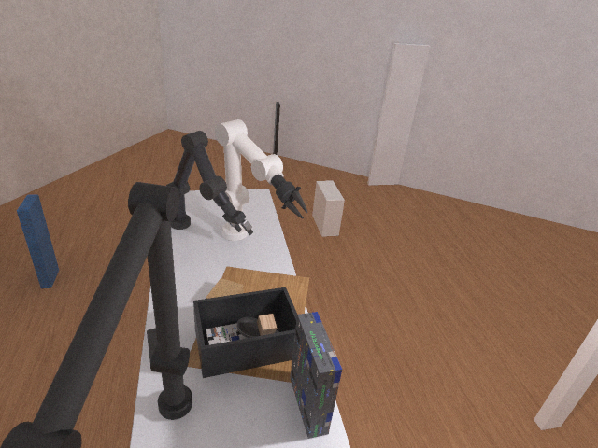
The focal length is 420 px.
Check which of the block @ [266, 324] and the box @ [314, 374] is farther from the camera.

the block

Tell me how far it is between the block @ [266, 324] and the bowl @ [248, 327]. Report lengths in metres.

about 0.10 metres

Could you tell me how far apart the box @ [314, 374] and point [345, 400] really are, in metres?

about 1.42 metres

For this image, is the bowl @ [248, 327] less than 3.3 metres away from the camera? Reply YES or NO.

YES

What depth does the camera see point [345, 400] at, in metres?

about 2.26 metres

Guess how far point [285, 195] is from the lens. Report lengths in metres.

about 1.51 metres

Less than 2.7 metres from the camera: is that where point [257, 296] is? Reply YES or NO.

YES

